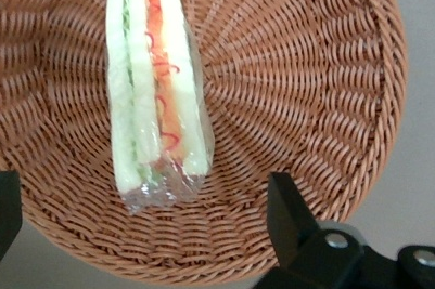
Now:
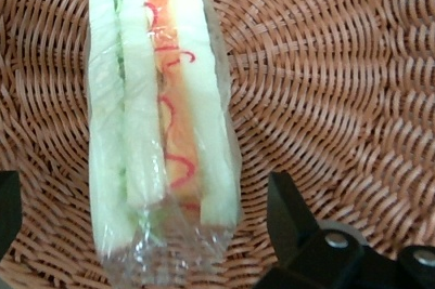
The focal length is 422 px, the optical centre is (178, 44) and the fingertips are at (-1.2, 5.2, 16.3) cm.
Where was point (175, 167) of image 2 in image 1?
[167, 139]
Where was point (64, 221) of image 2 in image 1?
[85, 193]
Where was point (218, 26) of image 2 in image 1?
[197, 47]
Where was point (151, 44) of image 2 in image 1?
[150, 61]
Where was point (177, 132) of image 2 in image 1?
[167, 118]
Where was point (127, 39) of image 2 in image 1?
[134, 58]
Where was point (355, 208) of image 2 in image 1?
[304, 179]
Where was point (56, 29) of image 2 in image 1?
[79, 48]
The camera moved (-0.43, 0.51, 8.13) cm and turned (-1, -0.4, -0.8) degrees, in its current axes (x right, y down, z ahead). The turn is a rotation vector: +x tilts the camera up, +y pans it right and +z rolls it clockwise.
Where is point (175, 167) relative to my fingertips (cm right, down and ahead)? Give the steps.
In image 1: (167, 139)
Lens distortion: small
Corrected for the turn = (167, 139) rotated by (1, 0.4, 0.8) degrees = (169, 131)
Shift in y = 131 − 167 = -36 px
Pixels from centre = 131 − 44 = 87 px
Depth = (focal length × move down − pixels from centre × move ahead) ÷ shift = (422 × 0.51 − 87 × 8.13) ÷ (-36) = (215.22 − 707.31) ÷ (-36) = -492.09 ÷ (-36) = 13.7 cm
Right of the camera = (x − centre x) × depth ÷ focal length = (175 − 178) × 13.7 ÷ 422 = -0.1 cm
Down from the camera = (y − centre y) × depth ÷ focal length = (167 − 44) × 13.7 ÷ 422 = 4.0 cm
Offset = (right, down, depth) − fingertips = (-0.1, 4.0, 13.7) − (-1.2, 5.2, 16.3) = (1.1, -1.2, -2.6) cm
Between the fingers? maybe
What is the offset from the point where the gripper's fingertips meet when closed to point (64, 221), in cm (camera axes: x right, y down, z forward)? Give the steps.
In image 1: (85, 193)
Lens distortion: small
Corrected for the turn = (85, 193) rotated by (1, 0.4, 0.8) degrees = (87, 183)
Shift in y = 183 − 221 = -38 px
Pixels from centre = 183 − 44 = 139 px
Depth = (focal length × move down − pixels from centre × move ahead) ÷ shift = (422 × 0.51 − 139 × 8.13) ÷ (-38) = (215.22 − 1130.07) ÷ (-38) = -914.85 ÷ (-38) = 24.1 cm
Right of the camera = (x − centre x) × depth ÷ focal length = (64 − 178) × 24.1 ÷ 422 = -6.5 cm
Down from the camera = (y − centre y) × depth ÷ focal length = (221 − 44) × 24.1 ÷ 422 = 10.1 cm
Offset = (right, down, depth) − fingertips = (-6.5, 10.1, 24.1) − (-1.2, 5.2, 16.3) = (-5.3, 4.9, 7.8) cm
Between the fingers? no
